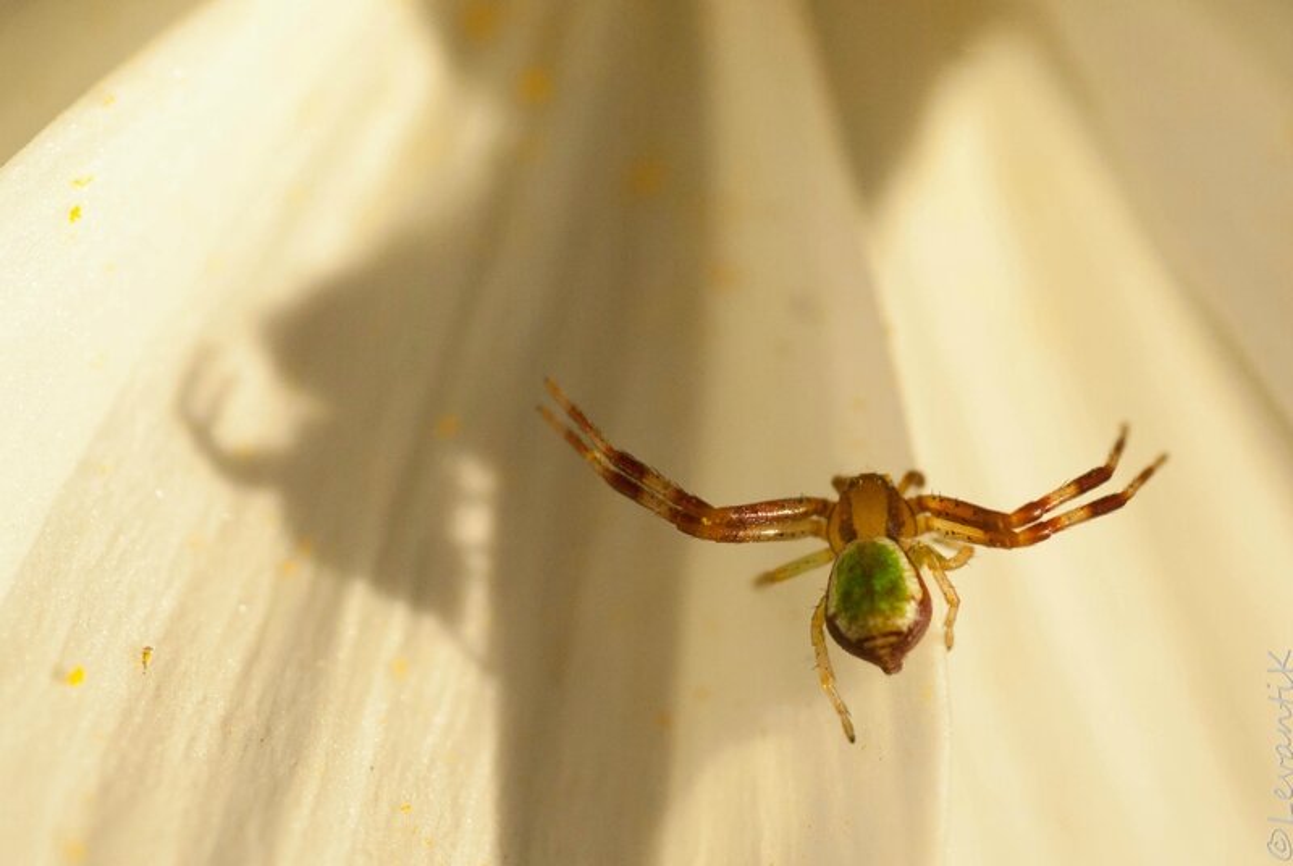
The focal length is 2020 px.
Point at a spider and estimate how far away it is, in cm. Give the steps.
Position in the image: (854, 538)
Edges: (543, 417), (1116, 509)
Span in pixels = sqrt((1116 - 543)**2 + (509 - 417)**2) = 580 px
Actual span ~ 1.4 cm
Depth = focal length * actual span / span in pixels = 2020 * 1.4 / 580 = 4.9 cm
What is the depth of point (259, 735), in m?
0.042
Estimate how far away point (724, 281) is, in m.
0.047
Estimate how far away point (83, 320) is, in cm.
4.2
